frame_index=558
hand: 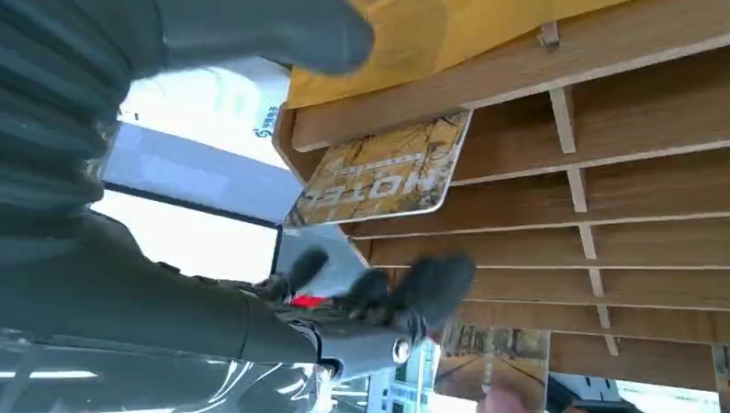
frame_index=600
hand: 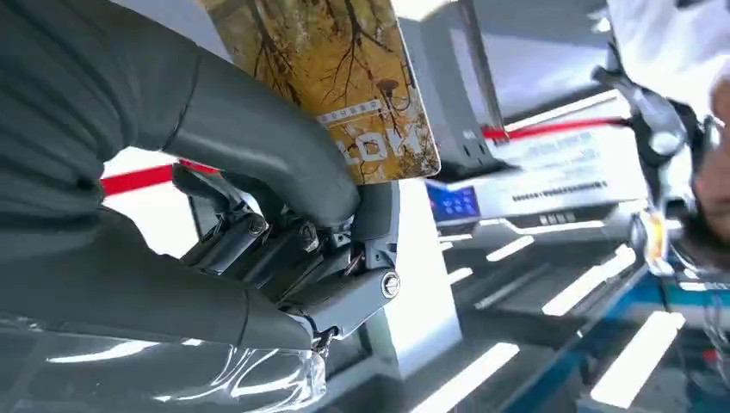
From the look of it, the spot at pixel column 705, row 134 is one thousand four hundred sixty-four millimetres from the camera.
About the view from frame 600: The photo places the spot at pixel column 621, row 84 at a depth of one thousand five hundred forty-seven millimetres.
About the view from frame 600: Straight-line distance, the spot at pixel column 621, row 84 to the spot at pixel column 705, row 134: three hundred sixty-seven millimetres.
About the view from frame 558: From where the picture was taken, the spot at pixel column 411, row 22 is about one hundred thirty-six millimetres away.
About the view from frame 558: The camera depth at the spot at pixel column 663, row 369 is one hundred seventy-seven millimetres.
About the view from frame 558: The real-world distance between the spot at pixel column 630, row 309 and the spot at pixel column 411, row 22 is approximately one hundred fifty-one millimetres.
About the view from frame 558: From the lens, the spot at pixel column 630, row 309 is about one hundred sixty-nine millimetres away.
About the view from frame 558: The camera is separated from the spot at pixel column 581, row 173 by one hundred twenty-two millimetres.
